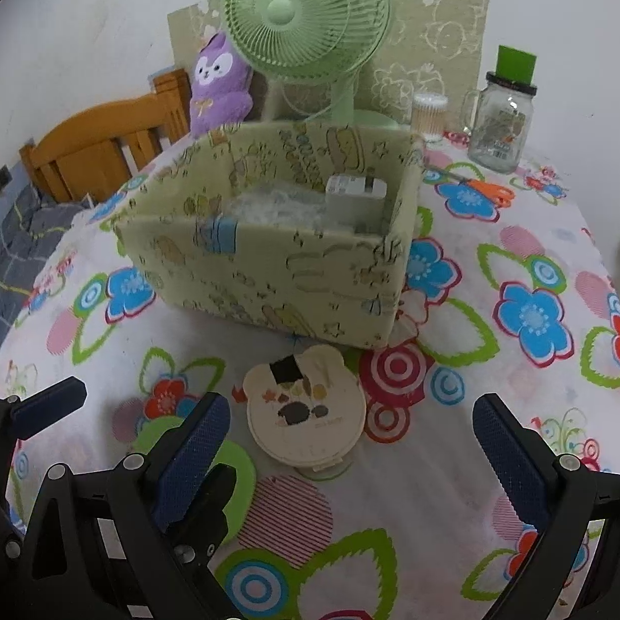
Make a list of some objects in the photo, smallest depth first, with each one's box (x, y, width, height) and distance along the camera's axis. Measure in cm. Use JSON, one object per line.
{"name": "patterned storage box", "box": [115, 123, 308, 225], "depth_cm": 16.5}
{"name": "bear-shaped compact case", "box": [243, 345, 123, 126], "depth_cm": 18.5}
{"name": "clear plastic bag", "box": [222, 181, 130, 51], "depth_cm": 24.9}
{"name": "glass jar", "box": [462, 73, 75, 101], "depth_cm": 32.7}
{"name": "purple plush toy", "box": [190, 31, 63, 105], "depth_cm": 39.0}
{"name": "cotton swab container", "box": [411, 92, 37, 50], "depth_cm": 39.6}

